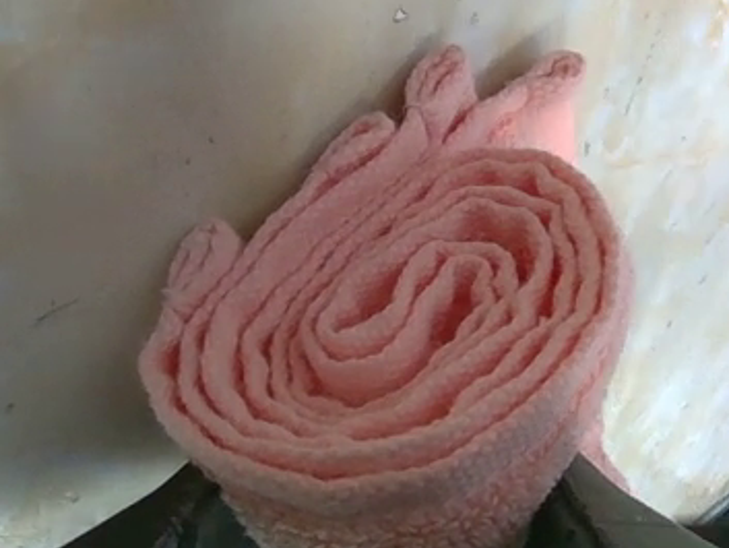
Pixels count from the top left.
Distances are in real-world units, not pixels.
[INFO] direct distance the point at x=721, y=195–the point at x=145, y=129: 193 mm.
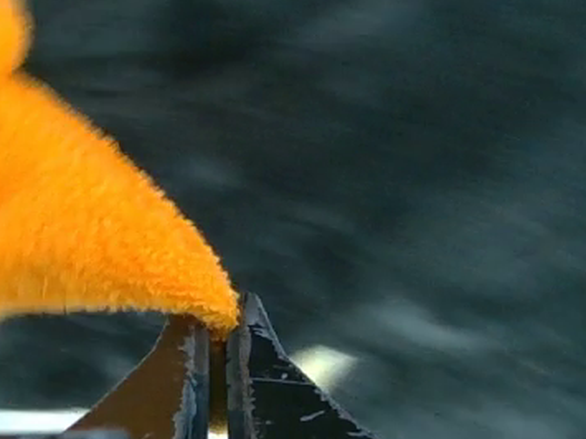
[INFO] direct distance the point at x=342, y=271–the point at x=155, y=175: 56 mm.
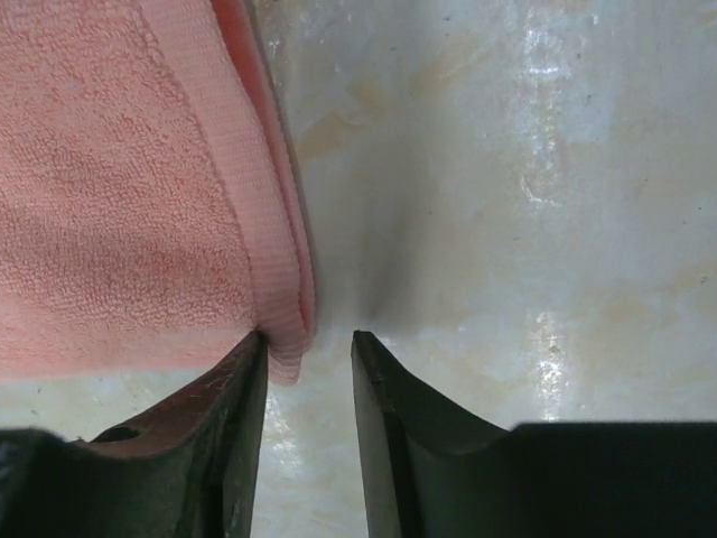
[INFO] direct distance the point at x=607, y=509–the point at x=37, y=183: 149 mm.
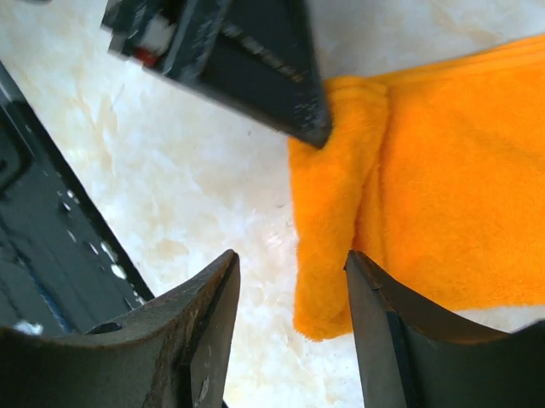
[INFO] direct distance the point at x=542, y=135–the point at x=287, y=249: 147 mm.
